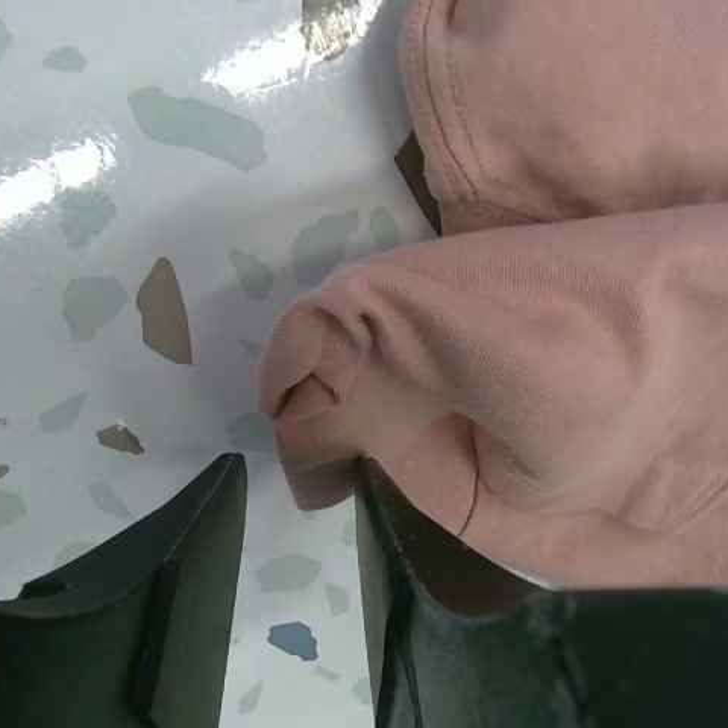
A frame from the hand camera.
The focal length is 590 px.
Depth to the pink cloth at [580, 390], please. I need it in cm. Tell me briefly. It's roughly 12.0 centimetres from the lens.
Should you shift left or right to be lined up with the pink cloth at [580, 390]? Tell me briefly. The answer is right.
